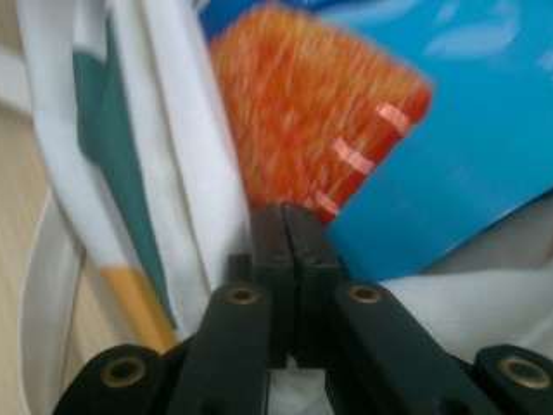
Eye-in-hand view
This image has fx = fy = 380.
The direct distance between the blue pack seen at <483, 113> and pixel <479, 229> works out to 1.3 in.
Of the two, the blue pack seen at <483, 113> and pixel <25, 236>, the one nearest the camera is the blue pack seen at <483, 113>.
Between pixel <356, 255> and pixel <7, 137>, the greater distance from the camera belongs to pixel <7, 137>.
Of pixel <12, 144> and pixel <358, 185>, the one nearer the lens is pixel <358, 185>.
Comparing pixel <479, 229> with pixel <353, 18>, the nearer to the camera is pixel <479, 229>.
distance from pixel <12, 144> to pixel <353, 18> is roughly 7.1 in
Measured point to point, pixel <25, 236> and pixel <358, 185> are 6.3 in apart.
